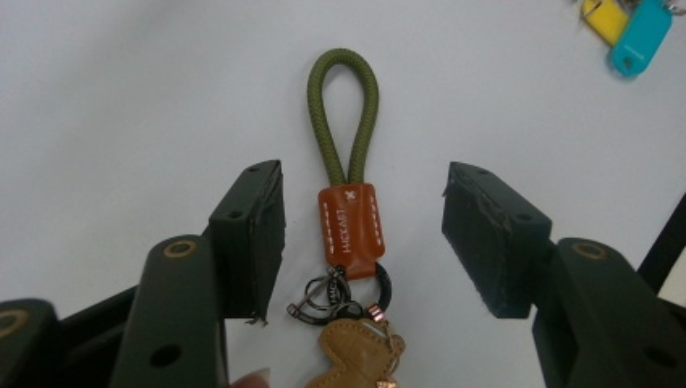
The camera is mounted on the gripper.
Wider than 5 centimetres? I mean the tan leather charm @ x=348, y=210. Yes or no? No.
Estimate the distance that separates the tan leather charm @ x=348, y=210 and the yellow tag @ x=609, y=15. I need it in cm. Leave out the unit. 18.4
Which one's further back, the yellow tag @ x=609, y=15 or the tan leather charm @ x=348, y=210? yellow tag
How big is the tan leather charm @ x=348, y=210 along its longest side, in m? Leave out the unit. 0.039
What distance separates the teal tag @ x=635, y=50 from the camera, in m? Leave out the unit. 0.186
